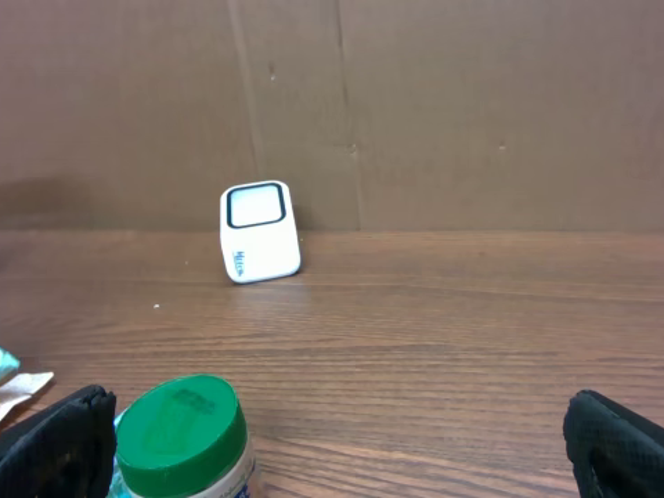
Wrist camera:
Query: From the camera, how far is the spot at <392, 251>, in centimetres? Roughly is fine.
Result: 58 cm
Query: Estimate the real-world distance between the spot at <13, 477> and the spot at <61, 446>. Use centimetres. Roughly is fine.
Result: 1 cm
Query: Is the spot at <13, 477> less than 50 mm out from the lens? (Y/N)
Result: N
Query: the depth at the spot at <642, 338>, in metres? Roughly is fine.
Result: 0.37 m
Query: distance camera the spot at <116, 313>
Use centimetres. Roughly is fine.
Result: 52 cm
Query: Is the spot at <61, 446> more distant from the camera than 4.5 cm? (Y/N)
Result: Y
